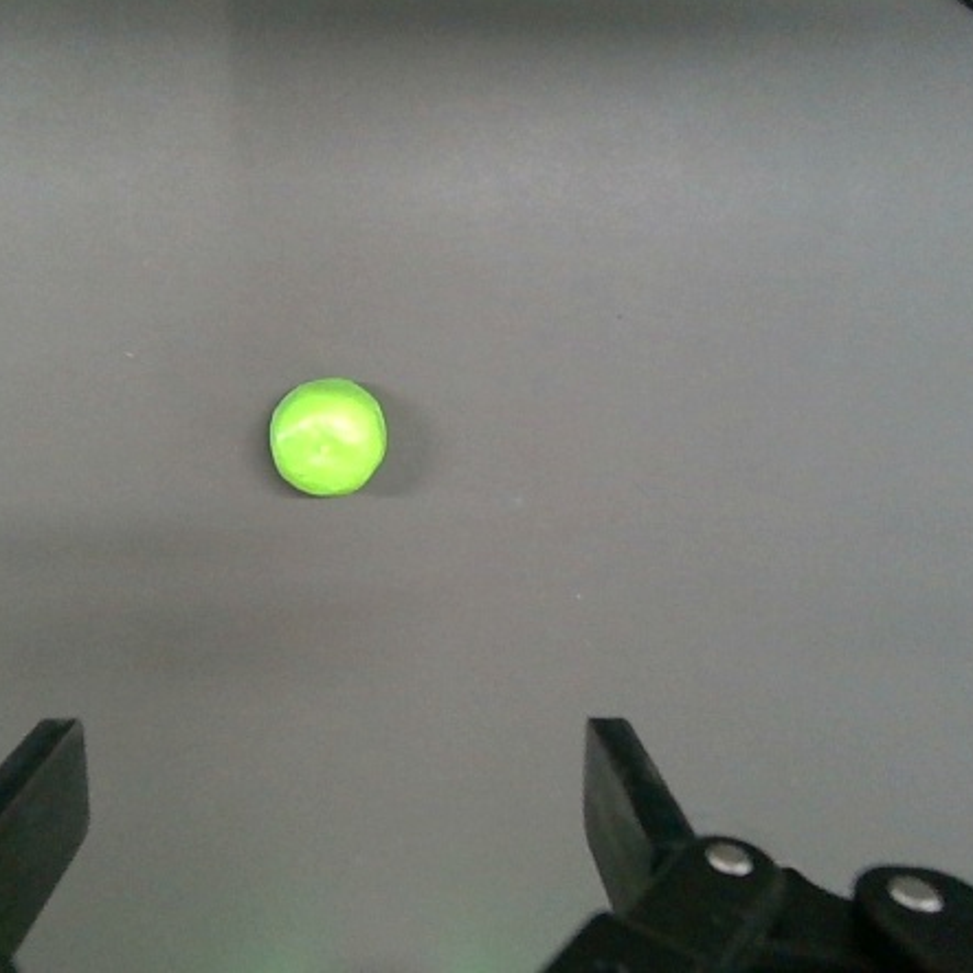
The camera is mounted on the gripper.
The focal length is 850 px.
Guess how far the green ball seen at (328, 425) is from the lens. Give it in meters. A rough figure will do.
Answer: Estimated at 0.53m.
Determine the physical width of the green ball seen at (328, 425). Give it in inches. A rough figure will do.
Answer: Close to 3in.
